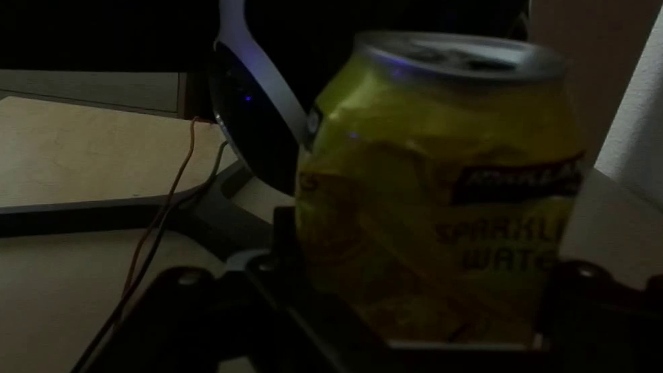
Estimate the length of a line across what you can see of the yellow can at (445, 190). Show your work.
Actual span: about 7.0 cm
Endpoints: (297, 180), (575, 200)
Apparent span = sqrt((575 - 297)^2 + (200 - 180)^2) = 279 px
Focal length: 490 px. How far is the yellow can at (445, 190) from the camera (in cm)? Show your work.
Distance from the camera = focal length * actual span / apparent span = 490 * 7.0 / 279 = 12.3 cm
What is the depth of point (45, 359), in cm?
27.2
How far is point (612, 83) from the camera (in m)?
0.629
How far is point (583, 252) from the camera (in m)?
0.468
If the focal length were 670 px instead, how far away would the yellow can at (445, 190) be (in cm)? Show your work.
Distance from the camera = focal length * actual span / apparent span = 670 * 7.0 / 279 = 16.8 cm
